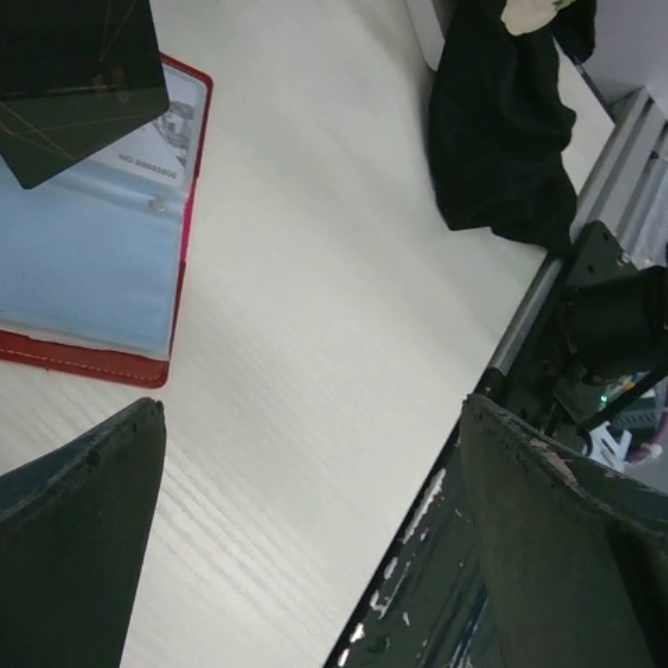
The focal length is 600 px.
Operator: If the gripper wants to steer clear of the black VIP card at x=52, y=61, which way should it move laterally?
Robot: right
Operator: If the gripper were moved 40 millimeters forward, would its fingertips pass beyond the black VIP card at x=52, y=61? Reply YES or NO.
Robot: NO
